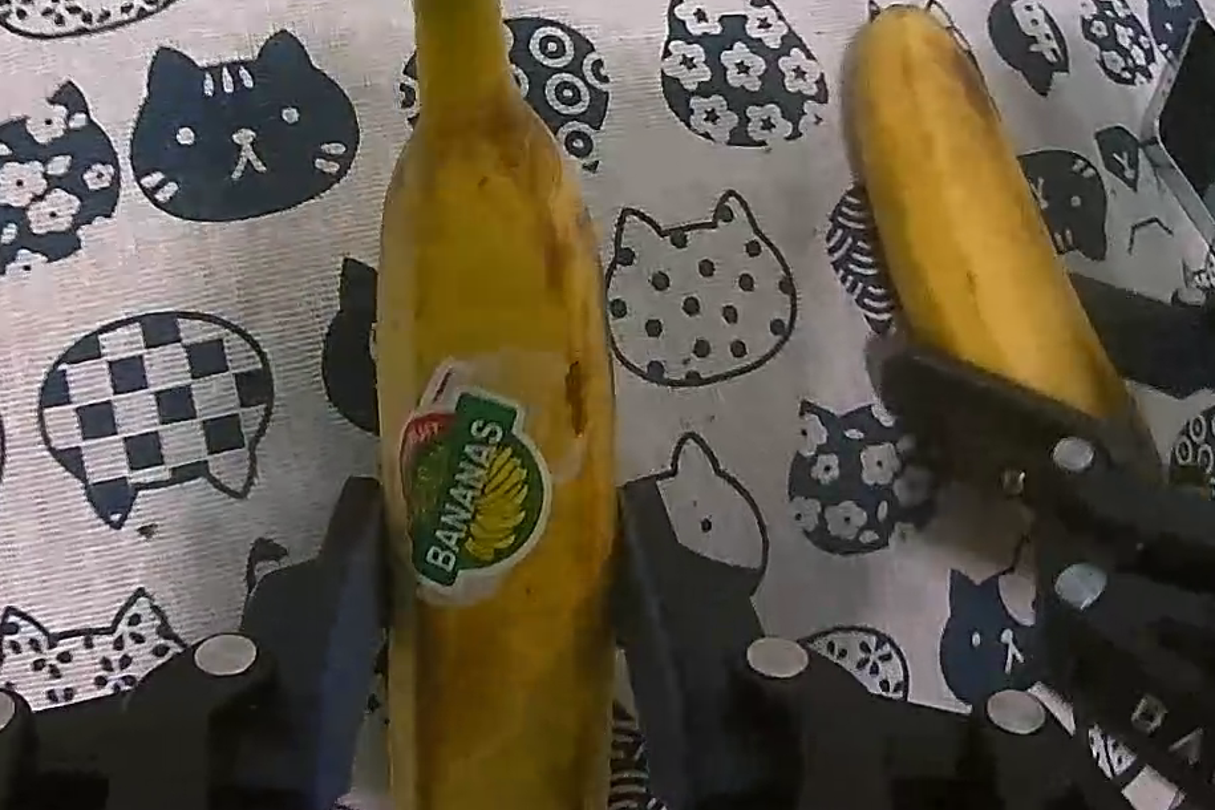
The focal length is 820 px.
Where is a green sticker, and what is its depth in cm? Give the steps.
Location: (486, 498)
Edges: (463, 387), (490, 589)
Apparent size = sqrt((490 - 463)^2 + (589 - 387)^2) = 204 px
Real size: about 2.6 cm
Distance from the camera = focal length * real size / apparent size = 820 * 2.6 / 204 = 10.5 cm
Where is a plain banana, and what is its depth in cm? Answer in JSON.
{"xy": [963, 221], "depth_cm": 13.7}
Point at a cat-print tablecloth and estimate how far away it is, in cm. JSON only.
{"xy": [100, 59], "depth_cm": 13.4}
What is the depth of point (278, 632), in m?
0.084
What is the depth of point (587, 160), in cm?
15.6
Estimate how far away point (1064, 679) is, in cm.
7.8
